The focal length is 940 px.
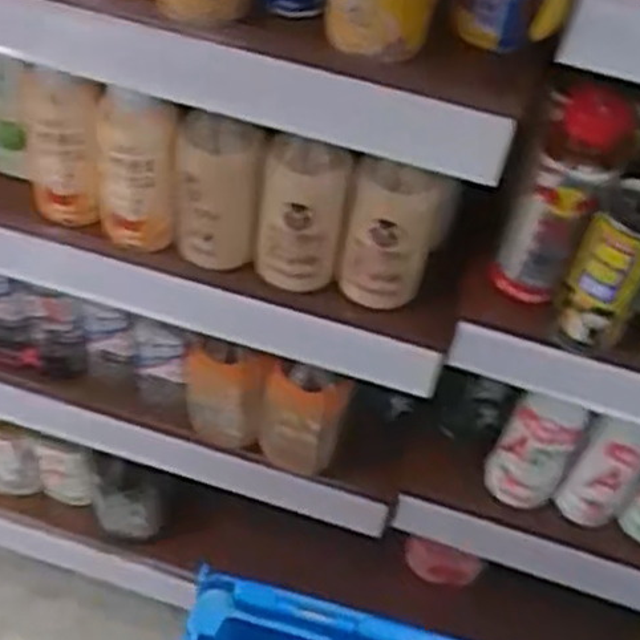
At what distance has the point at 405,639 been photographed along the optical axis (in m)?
0.570

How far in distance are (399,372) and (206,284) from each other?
0.561 ft

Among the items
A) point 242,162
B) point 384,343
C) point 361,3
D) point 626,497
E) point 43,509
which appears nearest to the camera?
point 361,3

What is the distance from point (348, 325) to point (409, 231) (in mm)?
99

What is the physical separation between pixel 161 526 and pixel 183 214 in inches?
21.22

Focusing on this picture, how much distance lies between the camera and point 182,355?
914 millimetres

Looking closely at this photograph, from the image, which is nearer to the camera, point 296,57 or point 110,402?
point 296,57

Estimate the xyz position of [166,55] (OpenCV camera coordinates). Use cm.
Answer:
(-9.3, -16.1, 56.1)

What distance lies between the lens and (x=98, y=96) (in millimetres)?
665

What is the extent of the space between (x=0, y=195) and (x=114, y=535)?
530 mm

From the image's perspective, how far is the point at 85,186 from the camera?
0.751 meters

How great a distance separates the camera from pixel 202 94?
0.566 metres

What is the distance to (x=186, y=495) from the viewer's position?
3.567 feet

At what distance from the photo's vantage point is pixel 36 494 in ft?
3.909

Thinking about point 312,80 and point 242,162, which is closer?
point 312,80

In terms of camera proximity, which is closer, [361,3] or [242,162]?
[361,3]

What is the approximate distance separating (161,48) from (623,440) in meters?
0.525

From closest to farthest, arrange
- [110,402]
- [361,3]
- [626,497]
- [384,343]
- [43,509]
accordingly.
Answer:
1. [361,3]
2. [384,343]
3. [626,497]
4. [110,402]
5. [43,509]

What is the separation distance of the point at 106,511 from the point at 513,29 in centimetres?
79.9

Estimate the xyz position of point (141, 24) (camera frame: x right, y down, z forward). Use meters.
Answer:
(-0.111, -0.184, 0.574)

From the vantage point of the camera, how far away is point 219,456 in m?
0.984

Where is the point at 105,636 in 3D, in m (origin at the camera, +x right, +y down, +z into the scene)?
(-0.274, 0.404, 1.227)

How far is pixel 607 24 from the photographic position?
1.523 ft
